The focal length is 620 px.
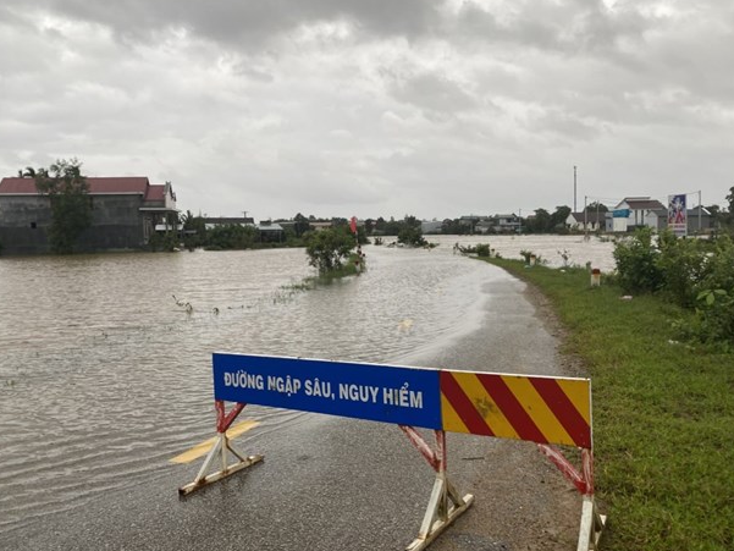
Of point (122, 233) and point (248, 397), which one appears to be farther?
point (122, 233)

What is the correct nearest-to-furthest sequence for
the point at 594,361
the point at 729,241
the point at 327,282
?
1. the point at 594,361
2. the point at 729,241
3. the point at 327,282

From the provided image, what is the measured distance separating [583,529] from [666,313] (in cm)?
1072

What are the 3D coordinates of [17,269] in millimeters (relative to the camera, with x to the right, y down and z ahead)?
(-26329, -448, 46886)

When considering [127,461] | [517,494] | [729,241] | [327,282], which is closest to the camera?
[517,494]

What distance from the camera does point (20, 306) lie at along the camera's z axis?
2085 centimetres

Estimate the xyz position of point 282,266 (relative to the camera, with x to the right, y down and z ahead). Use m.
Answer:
(-6.03, -0.60, 44.43)

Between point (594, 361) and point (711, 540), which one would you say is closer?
point (711, 540)

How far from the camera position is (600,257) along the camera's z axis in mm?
47186

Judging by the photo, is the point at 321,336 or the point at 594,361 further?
the point at 321,336

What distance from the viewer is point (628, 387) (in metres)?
7.12

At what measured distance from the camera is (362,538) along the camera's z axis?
4055mm

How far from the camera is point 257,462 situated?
5.59m

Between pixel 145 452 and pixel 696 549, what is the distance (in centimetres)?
485

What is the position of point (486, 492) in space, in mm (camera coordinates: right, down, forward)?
(922, 1675, 4737)

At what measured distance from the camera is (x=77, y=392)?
869 centimetres

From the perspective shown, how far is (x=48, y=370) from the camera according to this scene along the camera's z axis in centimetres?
1032

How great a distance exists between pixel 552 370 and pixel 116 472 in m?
5.82

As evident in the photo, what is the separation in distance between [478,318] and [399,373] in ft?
37.0

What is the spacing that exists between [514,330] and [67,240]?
241ft

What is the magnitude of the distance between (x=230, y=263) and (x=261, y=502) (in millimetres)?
48181

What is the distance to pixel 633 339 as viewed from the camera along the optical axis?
10.2 m

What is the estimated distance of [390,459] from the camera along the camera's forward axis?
5477 mm
